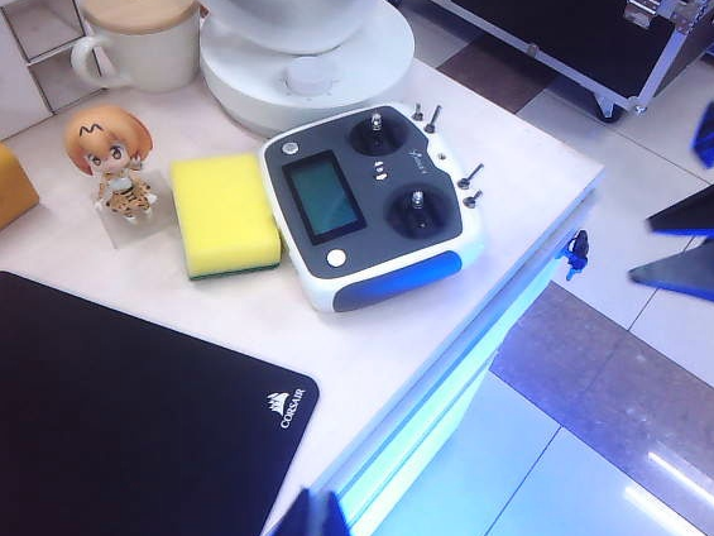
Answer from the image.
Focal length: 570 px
**How far are the tabletop at 375,331 and the white-and-navy remote controller at 370,201 from each other? [mm] A rough figure will do.**
100 mm.

**Tell me the distance from the camera to the surface at 575,483. [mm] A rough figure will do.**
1131 mm.

**which one is more distant the lidded mug at 142,28 or the tabletop at 375,331**
The lidded mug.

**Along the viewing direction, how far away is the white-and-navy remote controller at 370,201? [mm] A rough figure will do.**
439 mm.

